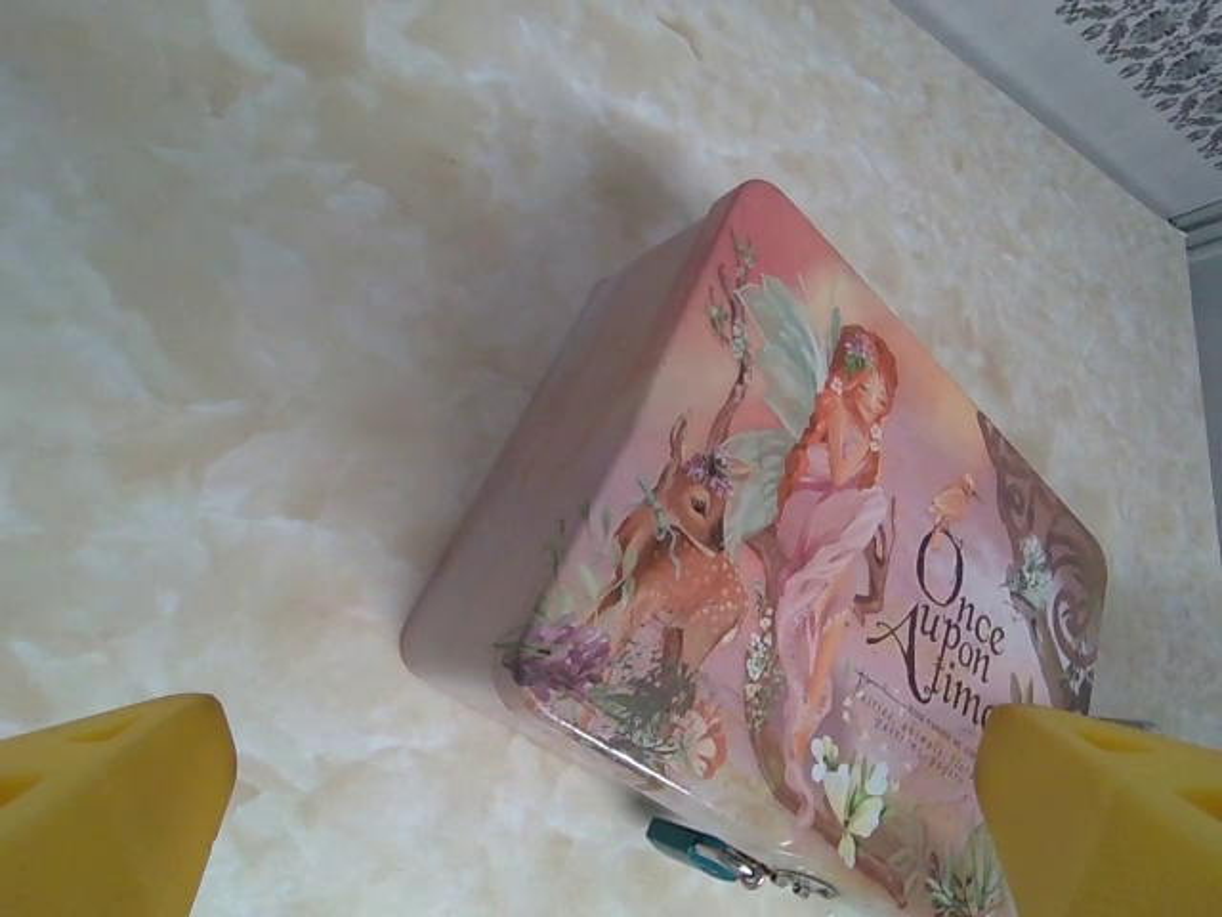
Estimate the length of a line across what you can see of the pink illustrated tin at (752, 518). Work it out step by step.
Real size ≈ 25.0 cm
Endpoints: (534, 397), (1087, 704)
Apparent size = √((1087 − 534)² + (704 − 397)²) = 633 px
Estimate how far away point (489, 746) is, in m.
0.249
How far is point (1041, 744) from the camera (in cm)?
8.2
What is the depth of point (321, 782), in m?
0.219
